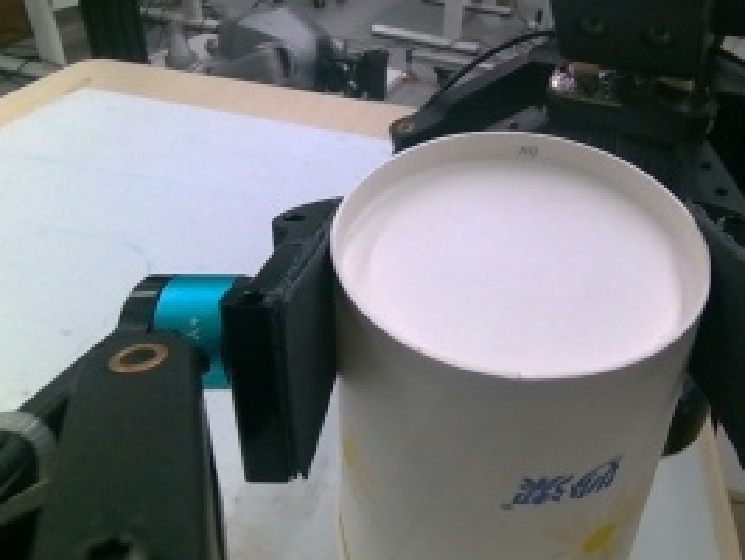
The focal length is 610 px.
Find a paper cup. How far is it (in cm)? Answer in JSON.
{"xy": [522, 259], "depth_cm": 9.3}
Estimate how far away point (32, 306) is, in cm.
31.2
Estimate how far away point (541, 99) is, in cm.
19.6
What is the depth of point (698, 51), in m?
0.160
